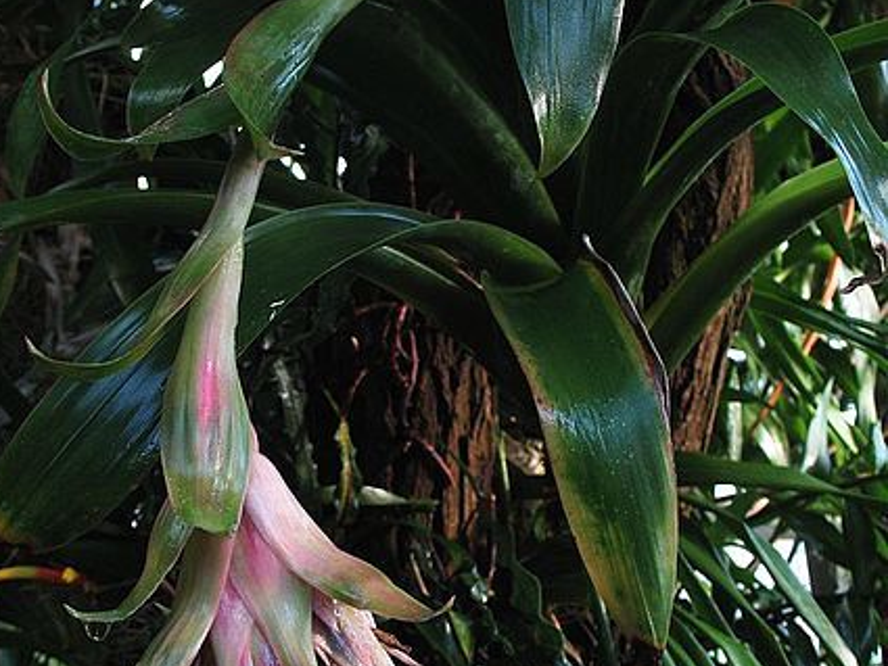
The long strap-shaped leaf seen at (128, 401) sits 44.5 in from the camera.
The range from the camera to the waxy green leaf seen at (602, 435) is 43.4 in.
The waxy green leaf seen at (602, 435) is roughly 2.6 in across.
